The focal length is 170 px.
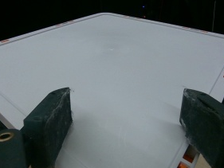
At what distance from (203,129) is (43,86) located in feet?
0.407

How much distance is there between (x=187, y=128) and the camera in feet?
0.304

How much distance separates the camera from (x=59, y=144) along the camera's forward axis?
7.9 cm

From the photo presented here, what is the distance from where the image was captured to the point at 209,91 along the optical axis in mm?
138

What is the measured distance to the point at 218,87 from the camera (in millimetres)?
144

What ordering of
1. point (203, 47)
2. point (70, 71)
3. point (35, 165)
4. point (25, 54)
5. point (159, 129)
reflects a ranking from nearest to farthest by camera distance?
point (35, 165) → point (159, 129) → point (70, 71) → point (25, 54) → point (203, 47)

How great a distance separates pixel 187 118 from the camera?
0.303 ft

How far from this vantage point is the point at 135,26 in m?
0.286

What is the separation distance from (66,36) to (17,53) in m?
0.070

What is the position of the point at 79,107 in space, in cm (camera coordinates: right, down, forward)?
(-2.3, 1.6, 11.9)

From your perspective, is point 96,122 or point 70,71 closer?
point 96,122

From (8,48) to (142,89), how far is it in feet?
0.563

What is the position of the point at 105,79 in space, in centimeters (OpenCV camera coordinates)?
(-0.6, -0.4, 16.4)

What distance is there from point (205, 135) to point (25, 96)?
120 millimetres

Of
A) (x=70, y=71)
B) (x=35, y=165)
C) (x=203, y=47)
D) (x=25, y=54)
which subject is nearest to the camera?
(x=35, y=165)

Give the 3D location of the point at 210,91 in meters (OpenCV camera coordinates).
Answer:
(0.079, 0.006, 0.138)

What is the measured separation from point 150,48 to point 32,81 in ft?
0.468

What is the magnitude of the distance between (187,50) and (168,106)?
4.72 inches

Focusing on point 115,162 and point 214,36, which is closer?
point 115,162

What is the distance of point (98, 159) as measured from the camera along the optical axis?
82 millimetres

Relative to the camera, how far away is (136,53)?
0.206 m

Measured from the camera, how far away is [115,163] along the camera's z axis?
8.0 cm

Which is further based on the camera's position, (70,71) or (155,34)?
(155,34)
